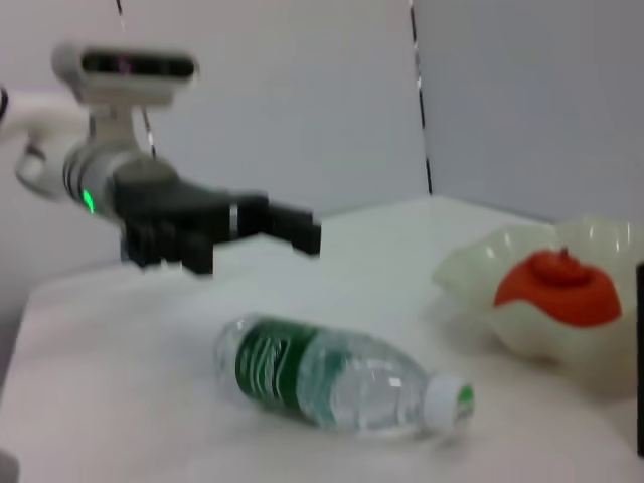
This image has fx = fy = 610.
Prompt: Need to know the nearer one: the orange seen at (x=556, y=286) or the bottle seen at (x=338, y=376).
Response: The bottle.

